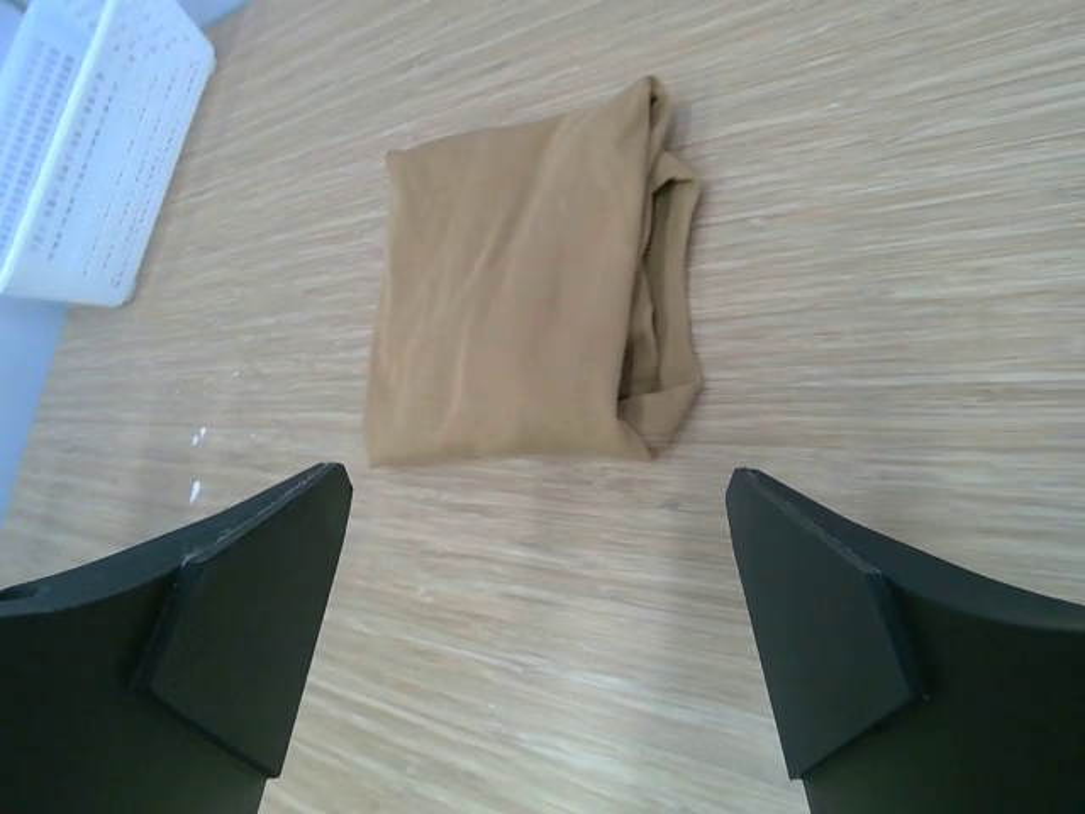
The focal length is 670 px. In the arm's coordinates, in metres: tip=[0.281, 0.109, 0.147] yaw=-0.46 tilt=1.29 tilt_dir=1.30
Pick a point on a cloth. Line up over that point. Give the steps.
Cloth: at (533, 331)
Going straight down, the gripper lands at: (732, 558)
Gap right in the picture ≈ -0.068 m
Gap up in the picture ≈ 0.099 m
Picture right, in the arm's axes = (cos(yaw), sin(yaw)) = (cos(-0.46), sin(-0.46)) = (0.896, -0.444)
Picture up, in the arm's axes = (-sin(yaw), cos(yaw)) = (0.444, 0.896)
Move = gap right × picture right + gap up × picture up = -0.068 × (0.896, -0.444) + 0.099 × (0.444, 0.896) = (-0.017, 0.119) m
Goal = tip + move = (0.281, 0.109) + (-0.017, 0.119) = (0.264, 0.228) m
Distance to move = √((-0.017)² + 0.119²) = 0.120 m
Already lined up (within 0.02 m)? 0.120 ≥ 0.02, so no
